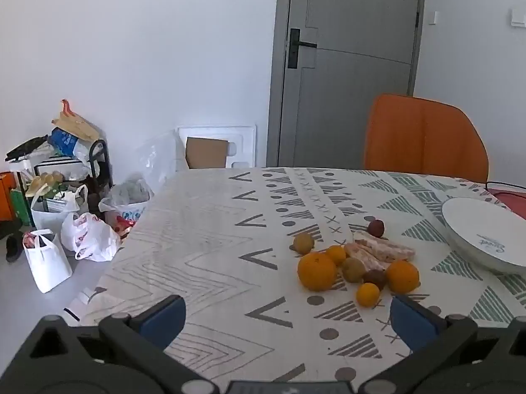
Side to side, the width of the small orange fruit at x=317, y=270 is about four centimetres.
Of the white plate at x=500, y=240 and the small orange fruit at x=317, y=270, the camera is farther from the white plate.
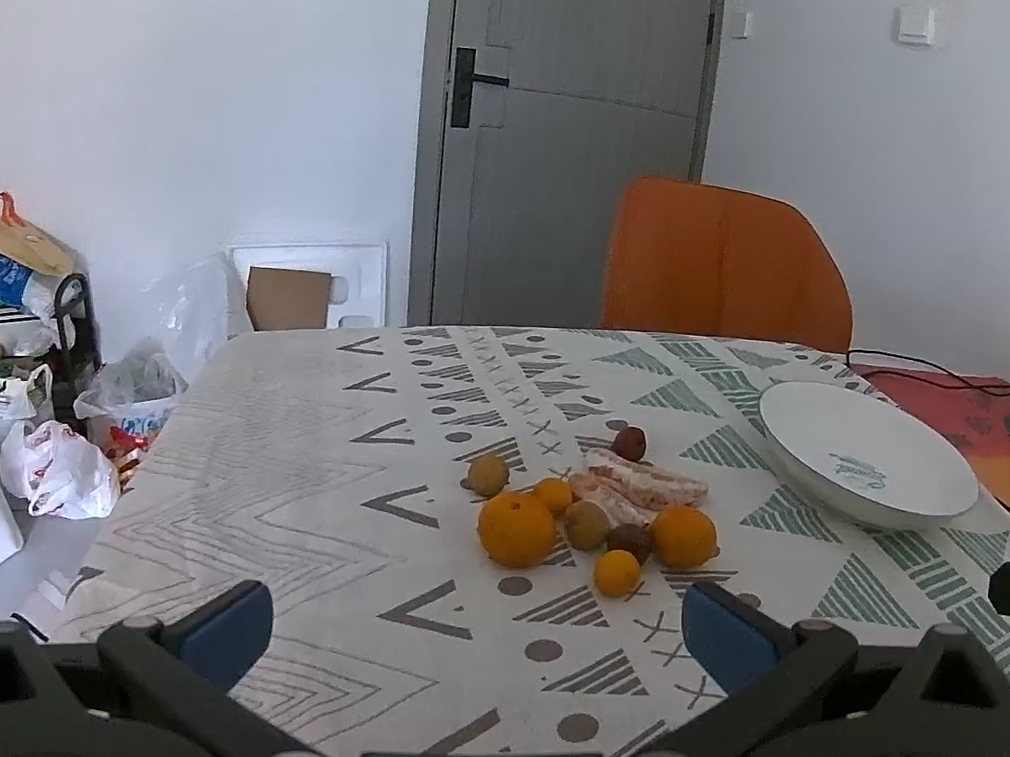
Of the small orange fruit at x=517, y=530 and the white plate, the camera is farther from the white plate.
